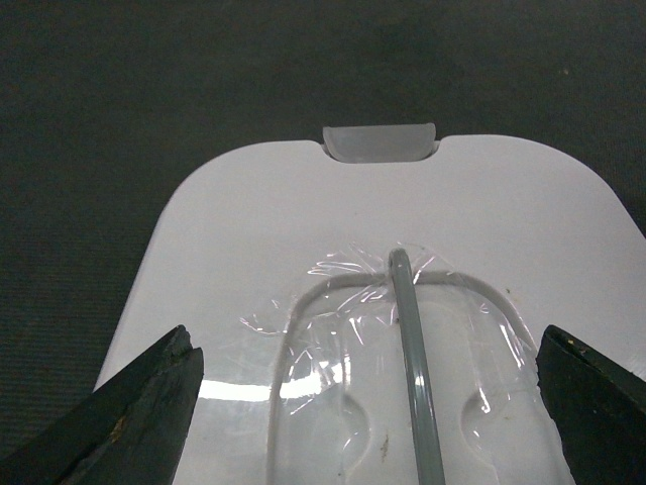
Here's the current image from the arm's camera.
What is the distance between the camera and point column 481, row 443? No need to be exact. Reply in plain English. The z-distance from the camera to point column 481, row 443 is 13 centimetres.
Camera distance of point column 344, row 263? No need to be exact. Reply in plain English. Point column 344, row 263 appears at a camera distance of 17 centimetres.
how far is point column 481, row 443 from point column 520, row 181 in real life
No need to be exact. Reply in plain English. The distance of point column 520, row 181 from point column 481, row 443 is about 13 centimetres.
Could you tell me how far apart point column 339, row 179 and point column 344, row 263 really are? No need to be exact. Reply in plain English. Measured point to point, point column 339, row 179 and point column 344, row 263 are 6 centimetres apart.
what depth is point column 108, row 400 at
No need to be exact. Reply in plain English. The distance from the camera to point column 108, row 400 is 7 centimetres.
How far away does point column 518, row 302 sit from the point where this was shot? No need to be exact. Reply in plain English. The camera is separated from point column 518, row 302 by 16 centimetres.
Depth estimate for point column 339, row 179, please. No need to be exact. Reply in plain English. The z-distance from the camera to point column 339, row 179 is 21 centimetres.
How far apart, point to point, are point column 108, row 400 and point column 396, row 195? No need to be exact. Reply in plain English. A straight line from point column 108, row 400 to point column 396, row 195 would be 16 centimetres long.
